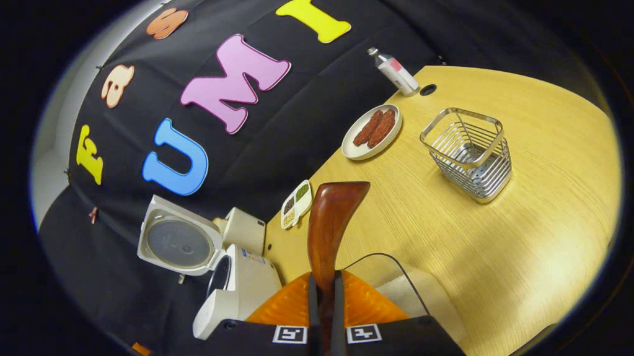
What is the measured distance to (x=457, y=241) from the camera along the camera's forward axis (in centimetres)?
19.5

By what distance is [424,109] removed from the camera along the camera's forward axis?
0.40 meters

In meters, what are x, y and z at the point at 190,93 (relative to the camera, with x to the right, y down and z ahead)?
(-0.488, -0.372, 0.579)

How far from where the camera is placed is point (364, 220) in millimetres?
368

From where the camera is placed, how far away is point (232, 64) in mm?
564

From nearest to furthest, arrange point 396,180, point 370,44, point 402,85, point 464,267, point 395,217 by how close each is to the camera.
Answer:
point 464,267, point 395,217, point 396,180, point 402,85, point 370,44

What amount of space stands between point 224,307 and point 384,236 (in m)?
0.30

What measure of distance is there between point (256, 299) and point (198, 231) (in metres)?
0.26

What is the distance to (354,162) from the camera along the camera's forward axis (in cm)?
53.1

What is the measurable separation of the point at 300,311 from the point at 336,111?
2.389 feet

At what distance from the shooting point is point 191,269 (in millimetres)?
456

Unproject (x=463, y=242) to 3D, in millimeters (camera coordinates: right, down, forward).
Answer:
(185, 91, 187)

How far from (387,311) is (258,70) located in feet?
2.54

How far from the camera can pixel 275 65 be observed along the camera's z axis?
0.59 metres

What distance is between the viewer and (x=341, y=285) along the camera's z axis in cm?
10.5

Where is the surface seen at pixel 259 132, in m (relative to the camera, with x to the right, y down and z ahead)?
(-0.214, -0.196, 0.704)

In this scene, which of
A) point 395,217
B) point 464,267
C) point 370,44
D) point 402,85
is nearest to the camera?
point 464,267

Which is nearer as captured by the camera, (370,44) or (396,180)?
(396,180)

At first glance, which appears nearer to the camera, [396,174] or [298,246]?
[396,174]

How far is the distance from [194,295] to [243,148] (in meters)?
1.00

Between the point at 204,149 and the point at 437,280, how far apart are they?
835 millimetres

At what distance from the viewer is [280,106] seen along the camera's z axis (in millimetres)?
672
